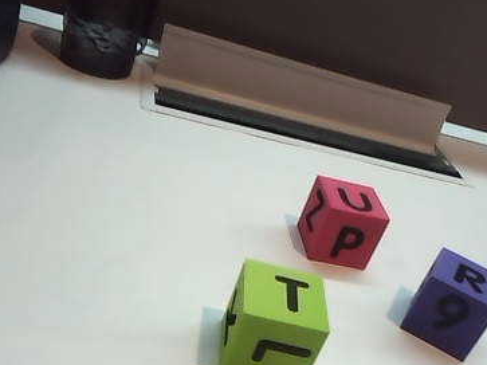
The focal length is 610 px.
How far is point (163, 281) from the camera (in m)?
0.399
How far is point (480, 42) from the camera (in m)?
0.767
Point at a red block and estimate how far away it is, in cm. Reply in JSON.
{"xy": [345, 218], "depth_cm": 46.0}
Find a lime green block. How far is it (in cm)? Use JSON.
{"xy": [277, 318], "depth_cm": 32.4}
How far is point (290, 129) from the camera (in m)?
0.687
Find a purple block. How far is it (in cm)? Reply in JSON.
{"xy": [458, 298], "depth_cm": 41.8}
